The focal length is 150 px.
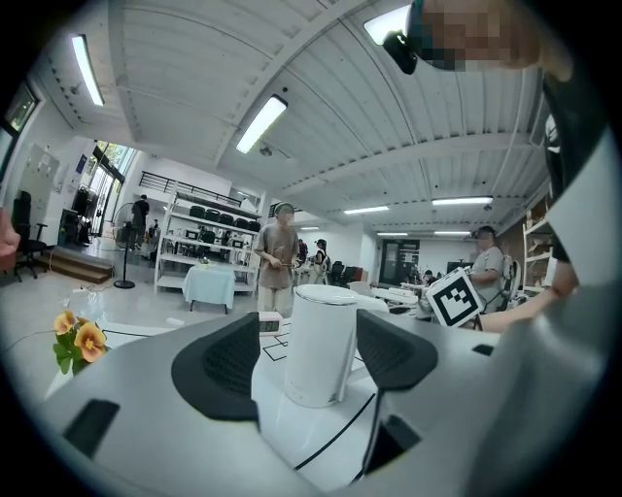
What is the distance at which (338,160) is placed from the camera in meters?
2.37

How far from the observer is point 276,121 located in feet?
5.45

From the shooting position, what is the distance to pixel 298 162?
2.60 m

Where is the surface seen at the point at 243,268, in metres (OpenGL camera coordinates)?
(-1.403, -0.506, -2.944)

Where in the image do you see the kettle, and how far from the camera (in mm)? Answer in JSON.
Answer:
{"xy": [320, 345], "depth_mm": 215}

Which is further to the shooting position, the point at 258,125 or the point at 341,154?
the point at 341,154

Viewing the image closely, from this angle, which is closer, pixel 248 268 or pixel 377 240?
pixel 248 268

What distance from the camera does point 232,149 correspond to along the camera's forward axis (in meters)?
2.31

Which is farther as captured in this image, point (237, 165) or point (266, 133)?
point (237, 165)

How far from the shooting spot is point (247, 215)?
10.395ft

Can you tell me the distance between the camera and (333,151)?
7.124 feet

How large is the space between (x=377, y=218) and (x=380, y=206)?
1538mm

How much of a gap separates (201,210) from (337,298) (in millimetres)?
2977

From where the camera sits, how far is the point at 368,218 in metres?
4.63

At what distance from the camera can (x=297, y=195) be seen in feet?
13.52

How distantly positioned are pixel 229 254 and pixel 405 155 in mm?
6042

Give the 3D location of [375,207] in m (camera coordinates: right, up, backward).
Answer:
(1.542, 0.877, -3.187)

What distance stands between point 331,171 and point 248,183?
6.591 ft
